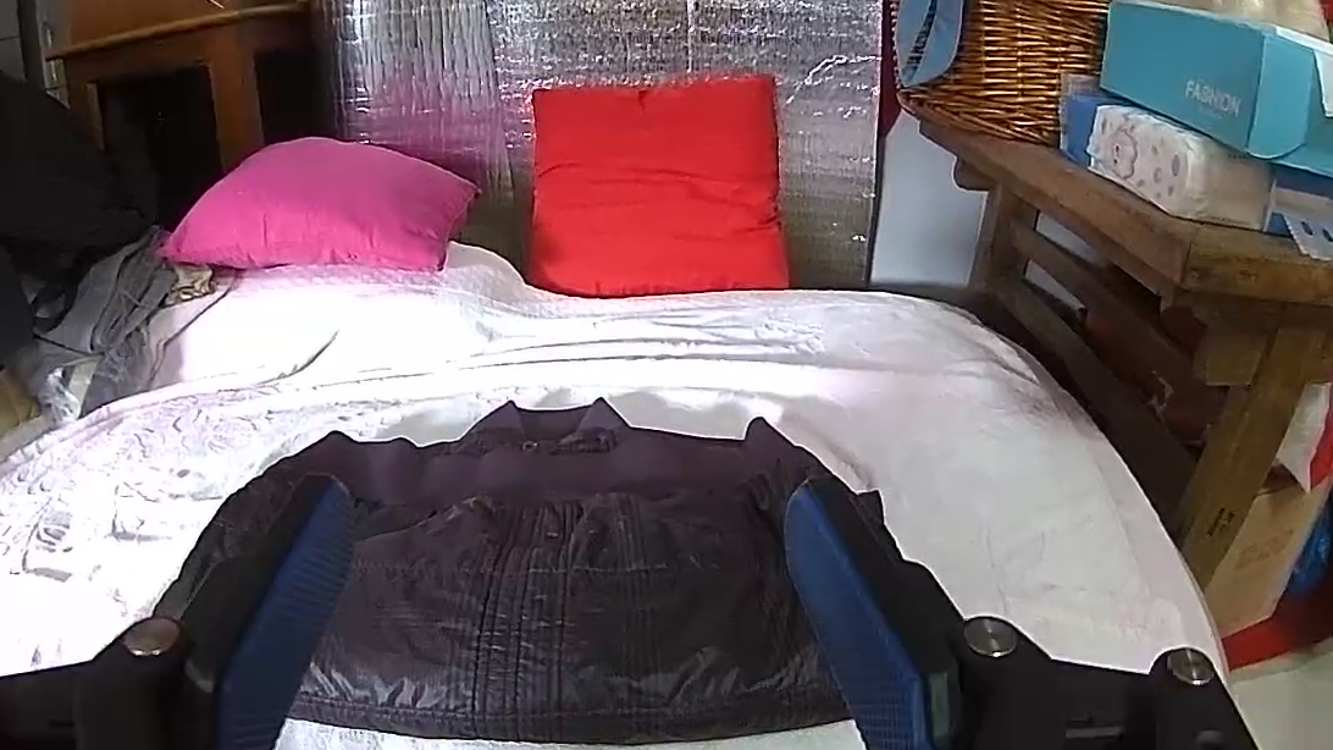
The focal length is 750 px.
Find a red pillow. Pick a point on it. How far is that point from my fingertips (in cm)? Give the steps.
Where the fingertips would meet: at (567, 488), depth ≈ 12.9 cm
Red pillow: at (653, 186), depth ≈ 120.1 cm
Ahead = object depth - fingertip depth = 120.1 - 12.9 = 107.2 cm
Right of the fingertips ≈ 14.9 cm
Down from the fingertips ≈ -19.1 cm
Straight-line distance = √(ahead² + right² + down²) = √(107.2² + 14.9² + (-19.1)²) = 109.9 cm
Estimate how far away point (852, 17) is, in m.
1.17
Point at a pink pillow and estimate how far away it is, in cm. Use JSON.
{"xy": [324, 204], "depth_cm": 96.3}
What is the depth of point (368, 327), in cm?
95.0
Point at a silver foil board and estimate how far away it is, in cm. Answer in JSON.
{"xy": [610, 9], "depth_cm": 126.0}
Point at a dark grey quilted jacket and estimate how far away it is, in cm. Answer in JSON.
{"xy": [562, 583], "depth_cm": 47.0}
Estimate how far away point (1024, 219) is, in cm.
121.8
